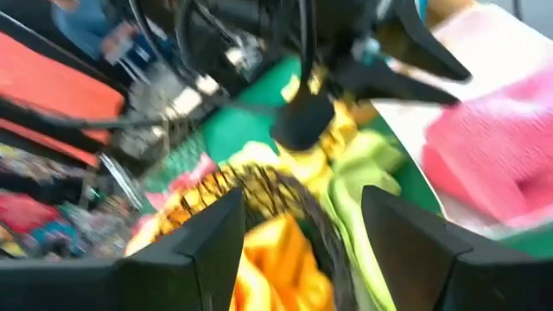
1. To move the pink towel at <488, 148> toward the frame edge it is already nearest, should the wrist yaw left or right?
left
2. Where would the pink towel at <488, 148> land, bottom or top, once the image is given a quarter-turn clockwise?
bottom
